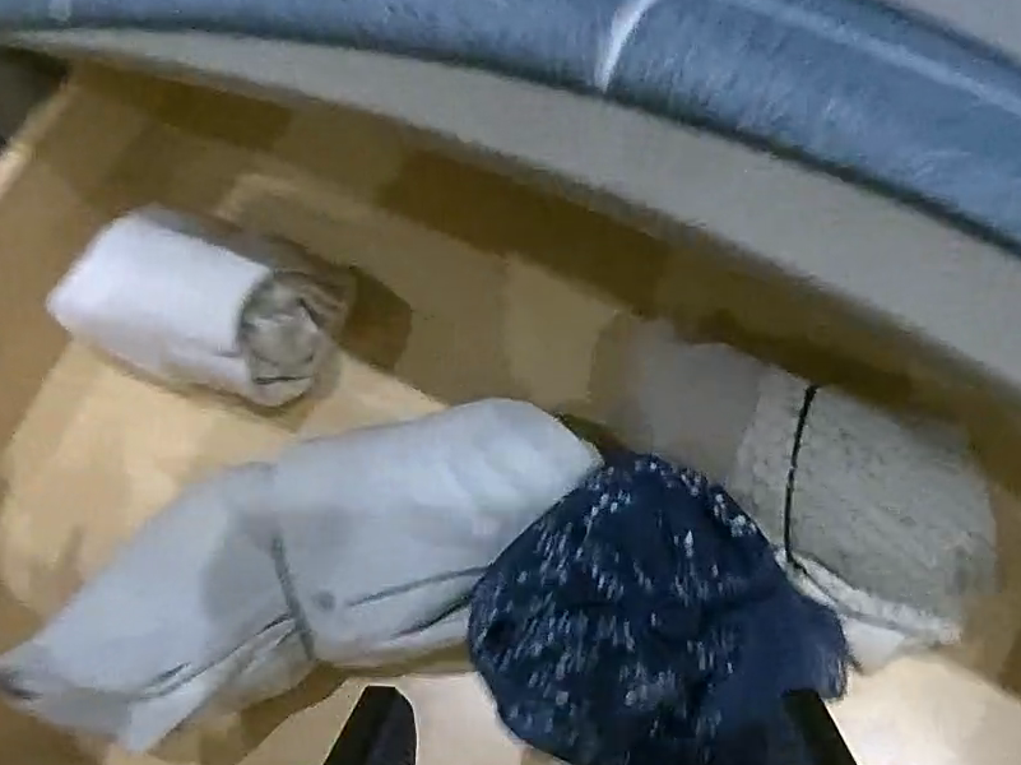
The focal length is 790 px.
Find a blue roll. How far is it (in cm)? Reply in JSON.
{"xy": [646, 620], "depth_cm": 15.4}
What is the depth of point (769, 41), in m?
0.086
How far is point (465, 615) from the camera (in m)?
0.173
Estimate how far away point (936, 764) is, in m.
0.194
